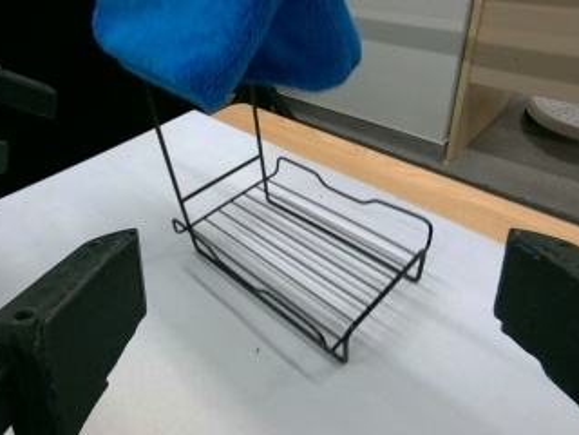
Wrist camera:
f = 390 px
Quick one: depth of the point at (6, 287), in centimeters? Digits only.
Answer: 39.5
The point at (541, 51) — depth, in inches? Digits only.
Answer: 46.4
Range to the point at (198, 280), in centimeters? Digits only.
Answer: 38.2
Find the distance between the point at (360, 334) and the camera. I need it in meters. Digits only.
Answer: 0.322
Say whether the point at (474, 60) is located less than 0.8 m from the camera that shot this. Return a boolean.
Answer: false
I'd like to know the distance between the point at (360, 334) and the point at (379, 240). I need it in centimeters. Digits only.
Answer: 11.4
